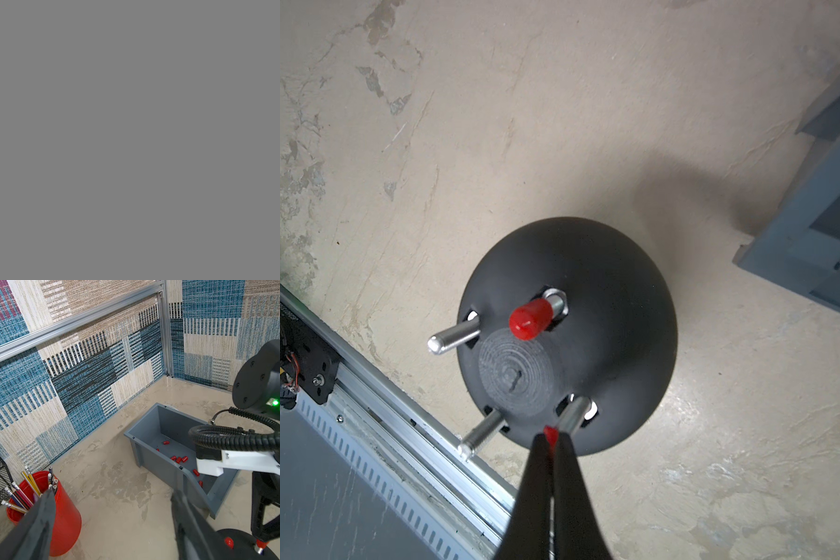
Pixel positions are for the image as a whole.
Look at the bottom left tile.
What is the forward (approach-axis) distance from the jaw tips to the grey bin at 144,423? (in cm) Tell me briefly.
38.0 centimetres from the fingertips.

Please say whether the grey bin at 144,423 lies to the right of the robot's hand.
yes

